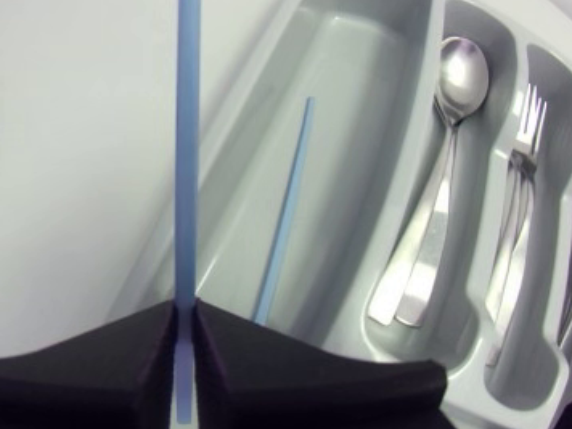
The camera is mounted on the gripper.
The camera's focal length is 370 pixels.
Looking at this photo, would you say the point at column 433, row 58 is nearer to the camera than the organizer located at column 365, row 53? yes
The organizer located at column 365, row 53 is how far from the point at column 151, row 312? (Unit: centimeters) 23 cm
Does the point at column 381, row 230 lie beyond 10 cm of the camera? yes
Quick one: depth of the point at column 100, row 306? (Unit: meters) That's 0.17 m.
